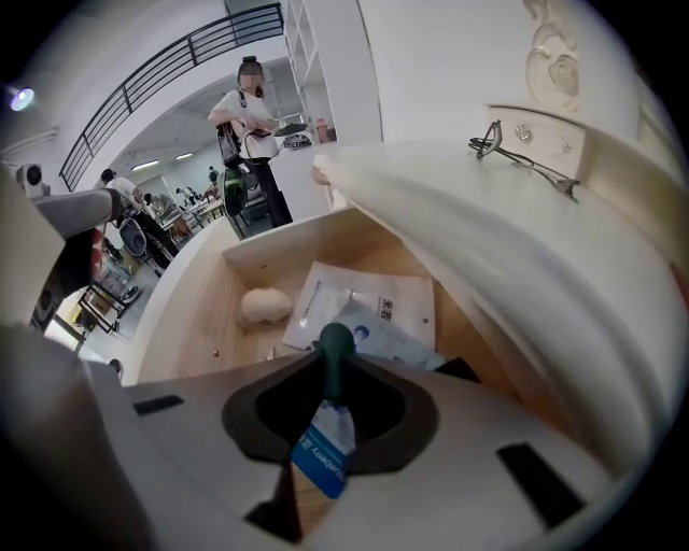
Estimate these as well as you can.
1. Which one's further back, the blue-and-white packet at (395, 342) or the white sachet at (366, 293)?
the white sachet
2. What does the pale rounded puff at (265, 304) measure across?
0.038 m
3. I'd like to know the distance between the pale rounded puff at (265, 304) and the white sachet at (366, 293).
0.113 m
